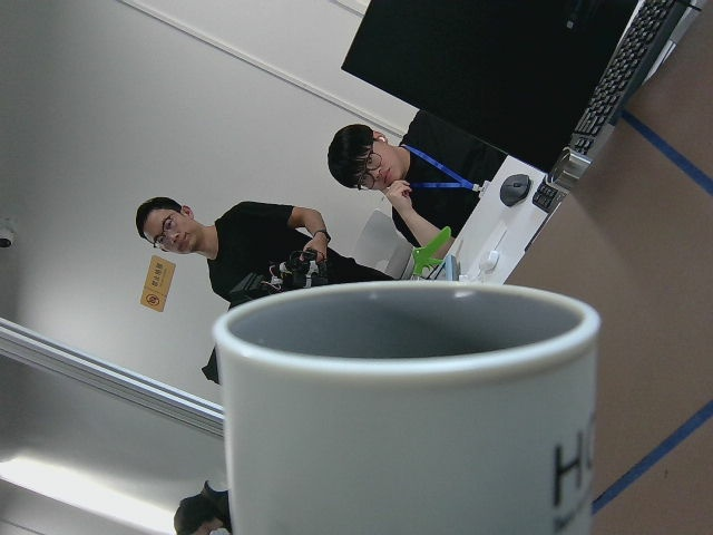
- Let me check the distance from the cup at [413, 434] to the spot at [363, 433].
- Approx. 0.8 centimeters.
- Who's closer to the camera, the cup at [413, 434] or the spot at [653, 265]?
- The cup at [413, 434].
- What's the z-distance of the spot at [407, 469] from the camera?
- Approx. 8.7 centimeters.
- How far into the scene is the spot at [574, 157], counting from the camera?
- Approx. 70.7 centimeters.
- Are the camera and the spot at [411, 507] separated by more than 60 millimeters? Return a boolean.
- True
